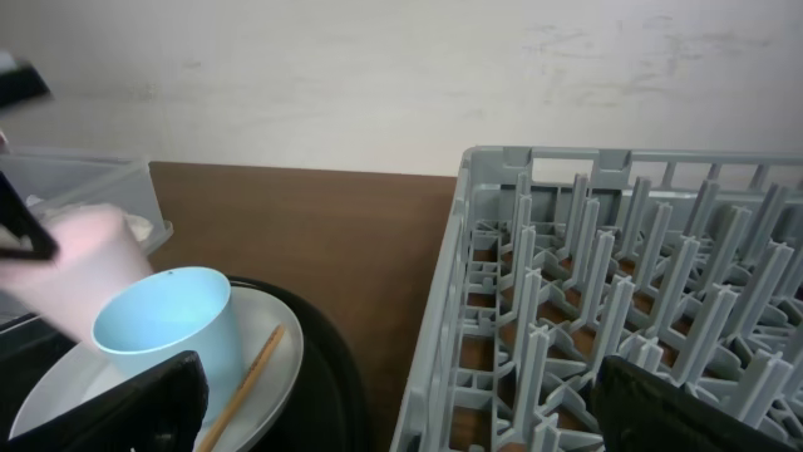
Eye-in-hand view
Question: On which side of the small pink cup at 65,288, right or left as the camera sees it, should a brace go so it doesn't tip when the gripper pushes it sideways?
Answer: left

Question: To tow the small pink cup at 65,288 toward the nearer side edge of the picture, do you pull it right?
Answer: no

